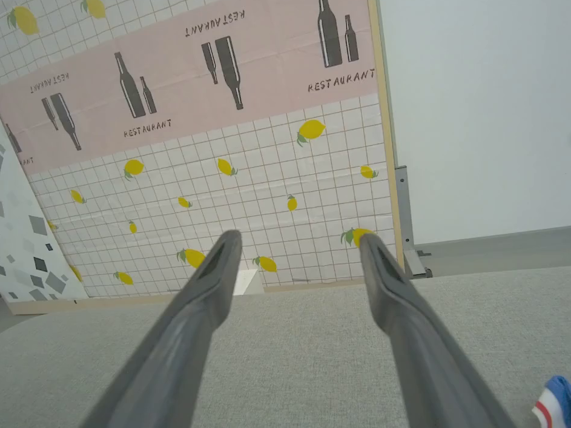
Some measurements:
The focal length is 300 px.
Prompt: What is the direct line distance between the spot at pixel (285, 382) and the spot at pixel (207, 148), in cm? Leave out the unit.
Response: 75

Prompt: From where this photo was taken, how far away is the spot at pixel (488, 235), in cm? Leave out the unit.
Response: 100

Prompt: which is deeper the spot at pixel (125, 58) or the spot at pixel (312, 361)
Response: spot at pixel (125, 58)

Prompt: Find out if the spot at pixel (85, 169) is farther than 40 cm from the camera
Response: Yes

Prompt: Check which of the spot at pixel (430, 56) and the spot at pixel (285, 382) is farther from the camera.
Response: spot at pixel (430, 56)

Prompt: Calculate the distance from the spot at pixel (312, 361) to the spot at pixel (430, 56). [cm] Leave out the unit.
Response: 92

